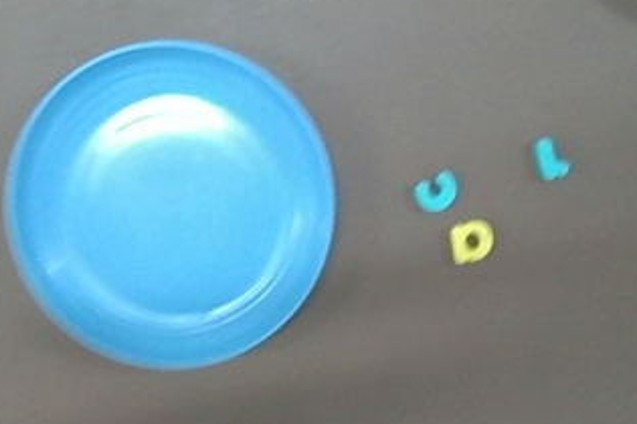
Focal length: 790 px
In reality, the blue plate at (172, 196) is 19.7 cm wide.
